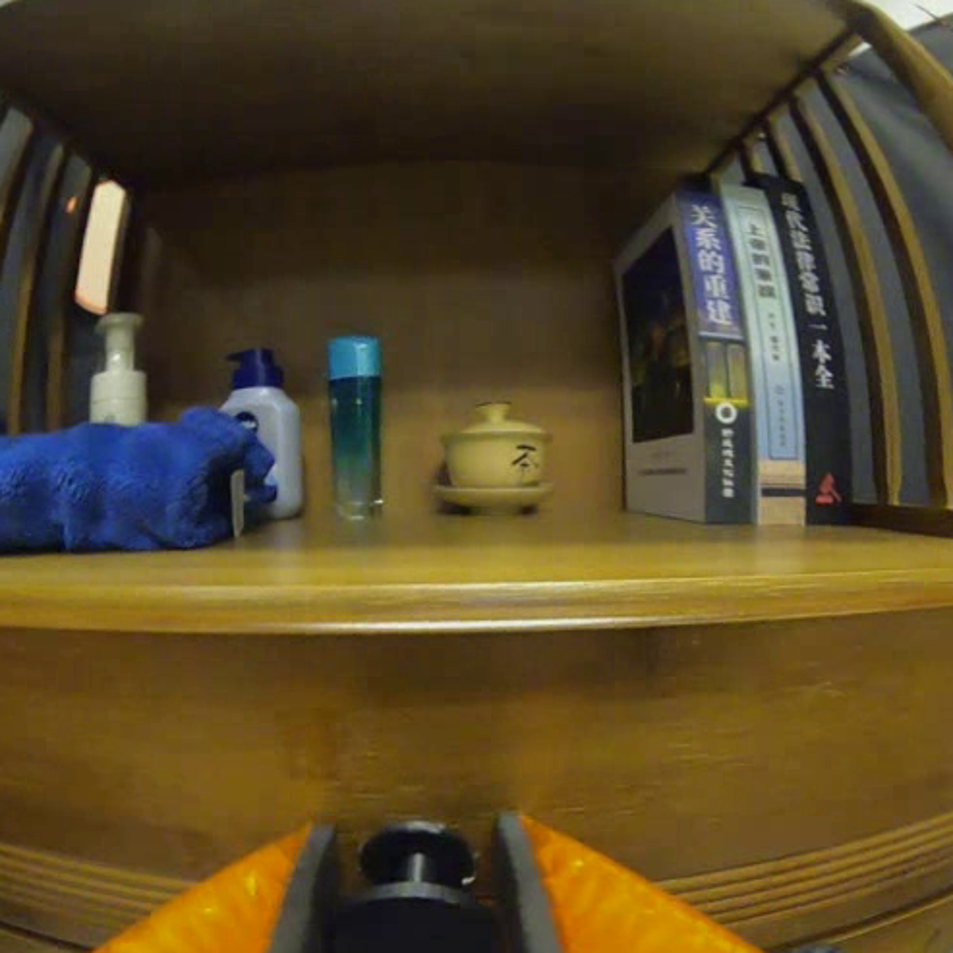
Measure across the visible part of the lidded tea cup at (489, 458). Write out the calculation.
Actual size: about 7.4 cm
Opposite edges: (441, 458), (544, 458)
Apparent size = 544 - 441 = 103 px
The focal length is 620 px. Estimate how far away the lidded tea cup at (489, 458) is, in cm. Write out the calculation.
Depth = focal length * actual size / apparent size = 620 * 7.4 / 103 = 44.5 cm
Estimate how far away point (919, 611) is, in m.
0.134
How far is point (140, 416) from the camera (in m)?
0.451
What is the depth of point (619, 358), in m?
0.493
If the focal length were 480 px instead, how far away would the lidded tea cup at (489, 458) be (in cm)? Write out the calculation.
Depth = focal length * actual size / apparent size = 480 * 7.4 / 103 = 34.5 cm
